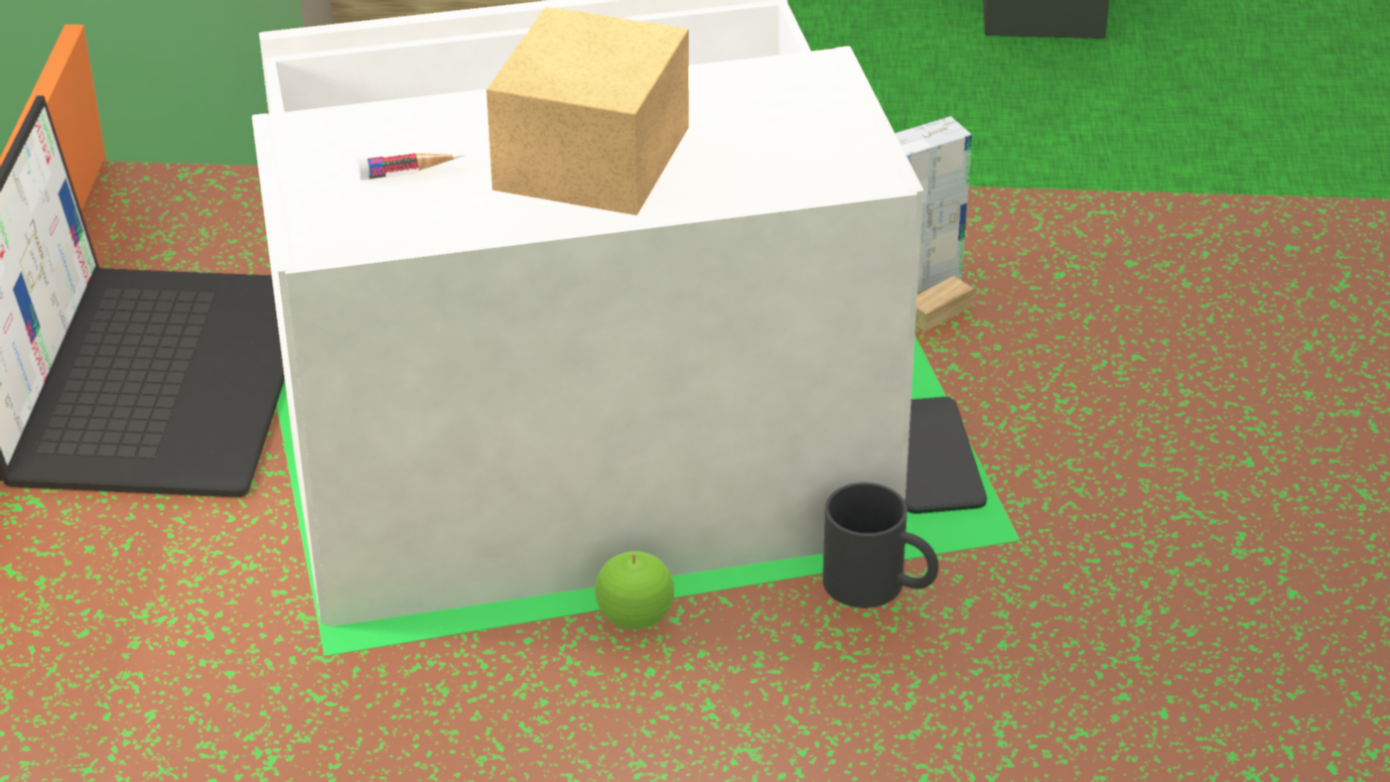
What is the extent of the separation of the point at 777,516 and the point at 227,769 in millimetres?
524

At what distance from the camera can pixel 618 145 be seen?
2102 millimetres

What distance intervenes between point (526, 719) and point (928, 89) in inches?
90.35

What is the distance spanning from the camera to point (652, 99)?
211.9cm

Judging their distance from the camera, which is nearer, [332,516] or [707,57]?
[332,516]

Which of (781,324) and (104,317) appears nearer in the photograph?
(781,324)

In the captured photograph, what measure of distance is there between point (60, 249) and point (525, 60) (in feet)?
2.26

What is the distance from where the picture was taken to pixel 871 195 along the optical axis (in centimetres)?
216.2

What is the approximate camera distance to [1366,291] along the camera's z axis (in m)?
2.70

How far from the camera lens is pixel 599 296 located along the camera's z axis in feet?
7.08

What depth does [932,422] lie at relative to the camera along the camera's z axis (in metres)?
2.52

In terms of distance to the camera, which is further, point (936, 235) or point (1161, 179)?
point (1161, 179)

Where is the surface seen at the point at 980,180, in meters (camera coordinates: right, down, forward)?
(0.441, -0.326, 4.111)

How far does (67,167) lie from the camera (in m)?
2.64

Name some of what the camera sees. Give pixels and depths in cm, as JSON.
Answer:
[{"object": "marker", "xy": [400, 164], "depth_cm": 217.5}, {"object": "box", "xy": [589, 110], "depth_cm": 209.0}]

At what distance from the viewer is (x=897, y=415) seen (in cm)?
230.2

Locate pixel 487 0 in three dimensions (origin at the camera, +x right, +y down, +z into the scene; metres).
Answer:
(-0.289, -0.546, 3.717)

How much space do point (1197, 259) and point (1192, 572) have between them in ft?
1.60
